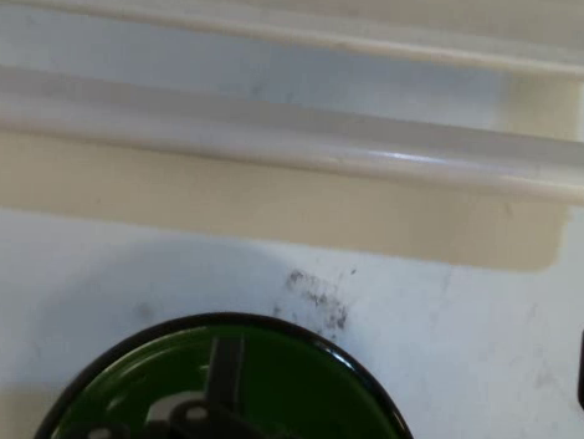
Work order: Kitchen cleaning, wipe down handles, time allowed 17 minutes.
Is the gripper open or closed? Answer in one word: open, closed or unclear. Unclear
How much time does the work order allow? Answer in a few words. 17 minutes
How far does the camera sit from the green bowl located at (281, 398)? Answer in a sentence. The distance between the lens and the green bowl located at (281, 398) is 32.8 centimeters.
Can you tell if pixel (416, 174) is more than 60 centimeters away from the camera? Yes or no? No.
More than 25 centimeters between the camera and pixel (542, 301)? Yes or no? Yes.
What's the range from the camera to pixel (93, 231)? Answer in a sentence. The z-distance from the camera to pixel (93, 231) is 35.2 centimeters.
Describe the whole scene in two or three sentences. A round, glossy green object with a black rim, which looks like a bowl, is at the bottom of the view, with dark parts in front of or inside it. Behind it is a pale surface with some dark smudges. A long, light-coloured bar runs across the upper part and casts a shadow or reflection below it.
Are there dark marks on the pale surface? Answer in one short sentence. Yes, there are some dark smudges on it.
